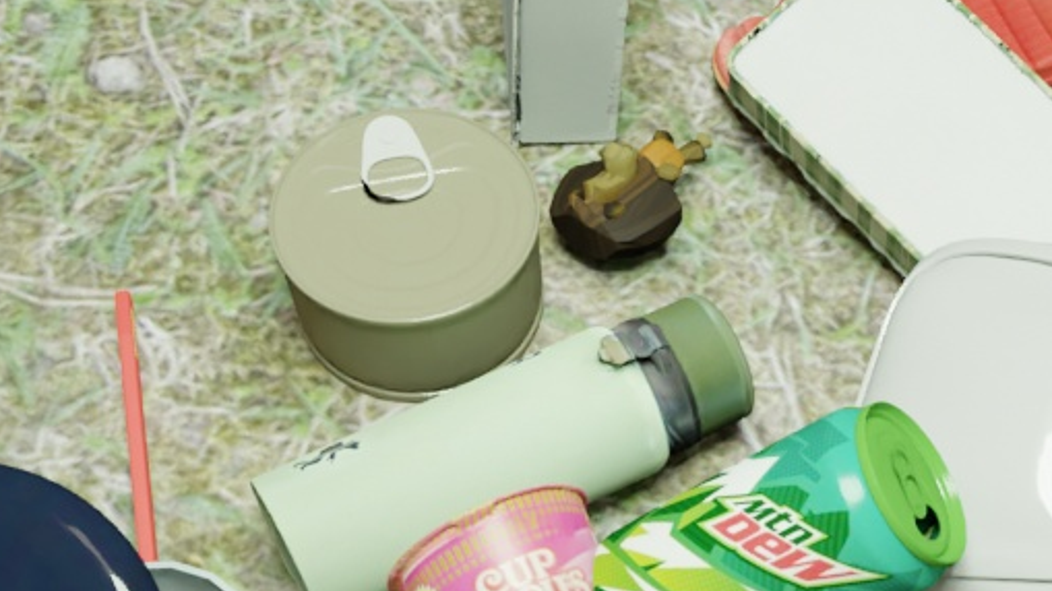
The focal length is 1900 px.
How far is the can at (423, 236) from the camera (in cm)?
93.1
